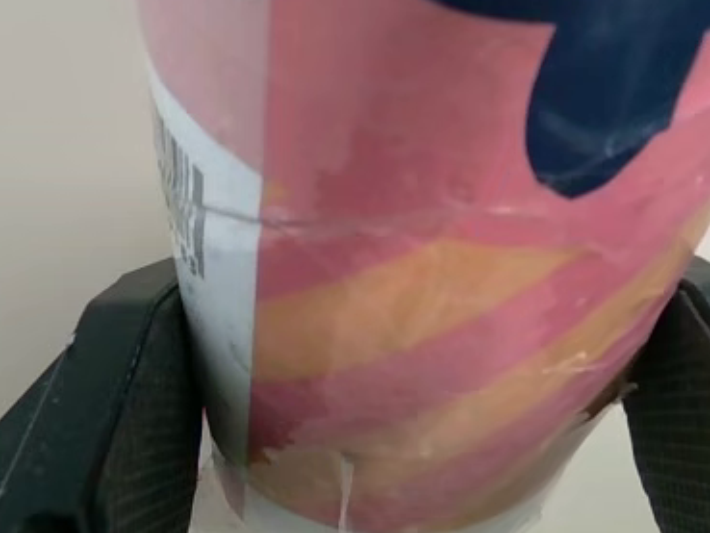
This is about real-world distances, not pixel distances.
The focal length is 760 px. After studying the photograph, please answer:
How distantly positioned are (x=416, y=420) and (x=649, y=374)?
2.9 cm

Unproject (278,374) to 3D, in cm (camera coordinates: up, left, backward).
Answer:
(-0.9, 0.7, -6.6)

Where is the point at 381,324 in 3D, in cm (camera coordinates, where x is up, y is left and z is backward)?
(-0.4, -0.2, -5.9)

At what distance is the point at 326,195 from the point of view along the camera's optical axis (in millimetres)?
54

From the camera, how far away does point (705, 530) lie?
7.1 centimetres

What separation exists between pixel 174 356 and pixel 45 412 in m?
0.01

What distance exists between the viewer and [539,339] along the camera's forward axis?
0.199 ft

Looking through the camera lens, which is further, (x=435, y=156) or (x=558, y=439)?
(x=558, y=439)

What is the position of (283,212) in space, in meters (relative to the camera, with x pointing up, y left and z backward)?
(0.004, 0.005, -0.056)

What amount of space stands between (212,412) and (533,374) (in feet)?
0.12

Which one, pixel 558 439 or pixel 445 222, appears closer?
pixel 445 222

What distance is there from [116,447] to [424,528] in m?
0.03

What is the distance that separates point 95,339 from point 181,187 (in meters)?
0.02

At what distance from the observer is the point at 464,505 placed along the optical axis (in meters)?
0.08

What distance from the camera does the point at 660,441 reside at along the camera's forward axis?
7.8 cm

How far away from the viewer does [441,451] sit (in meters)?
0.07

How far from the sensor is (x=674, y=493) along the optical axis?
2.99 inches

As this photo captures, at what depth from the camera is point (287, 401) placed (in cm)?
6.8

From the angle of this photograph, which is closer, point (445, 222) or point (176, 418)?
point (445, 222)

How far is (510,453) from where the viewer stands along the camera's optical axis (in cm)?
7.2

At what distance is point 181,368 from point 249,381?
1.3cm
